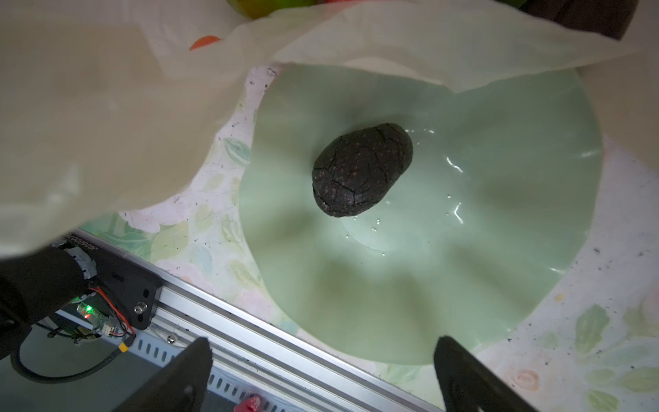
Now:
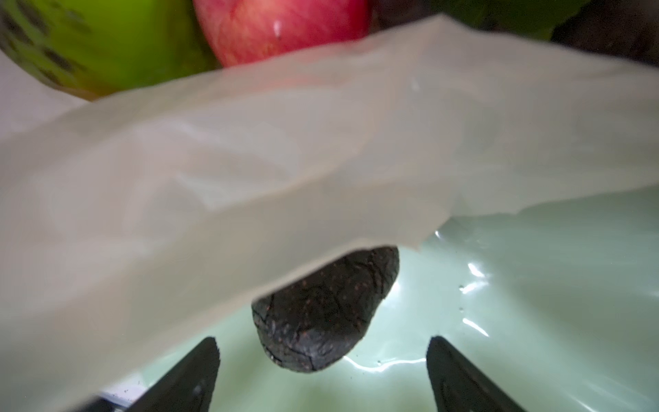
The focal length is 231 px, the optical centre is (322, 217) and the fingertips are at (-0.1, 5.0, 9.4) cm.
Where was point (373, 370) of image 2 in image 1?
[378, 259]
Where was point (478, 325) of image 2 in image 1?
[458, 215]
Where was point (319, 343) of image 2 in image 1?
[362, 182]
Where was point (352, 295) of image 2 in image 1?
[386, 154]
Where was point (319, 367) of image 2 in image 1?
[357, 203]
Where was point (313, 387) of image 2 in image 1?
[335, 262]
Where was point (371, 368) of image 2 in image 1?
[377, 258]
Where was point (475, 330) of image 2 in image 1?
[455, 218]
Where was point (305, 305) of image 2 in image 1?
[357, 156]
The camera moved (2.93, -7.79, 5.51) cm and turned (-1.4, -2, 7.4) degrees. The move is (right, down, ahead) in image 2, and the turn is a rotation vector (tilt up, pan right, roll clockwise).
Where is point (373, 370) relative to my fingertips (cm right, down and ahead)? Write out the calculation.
Match in image 1: (378, 259)
Lens distortion: small
Without the rotation = (378, 259) rotated by (1.4, 2, -7.4) degrees = (391, 245)
Shift in y = 245 - 370 = -125 px
Pixels from centre = 245 - 217 = 28 px
Depth = (focal length · move down - pixels from centre · move ahead) / shift = (231 · (-7.79) - 28 · 5.51) / (-125) = (-1799.49 - 154.28) / (-125) = -1953.77 / (-125) = 15.6 cm
Right of the camera ≈ 3.4 cm
Down from the camera ≈ 9.6 cm
Offset = (right, down, depth) - fingertips = (3.4, 9.6, 15.6) - (-0.1, 5.0, 9.4) = (3.5, 4.6, 6.2) cm
Between the fingers? no
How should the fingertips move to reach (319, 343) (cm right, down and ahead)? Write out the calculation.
Match in image 1: (362, 182)
Lens distortion: small
Without the rotation = (362, 182) rotated by (1.4, 2, -7.4) degrees = (365, 171)
Shift in y = 171 - 343 = -172 px
Pixels from centre = 171 - 217 = -46 px
Depth = (focal length · move down - pixels from centre · move ahead) / shift = (231 · (-7.79) - (-46) · 5.51) / (-172) = (-1799.49 - (-253.46)) / (-172) = -1546.03 / (-172) = 9.0 cm
Right of the camera ≈ -0.1 cm
Down from the camera ≈ 4.6 cm
Offset = (right, down, depth) - fingertips = (-0.1, 4.6, 9.0) - (-0.1, 5.0, 9.4) = (0.0, -0.4, -0.4) cm
Between the fingers? yes
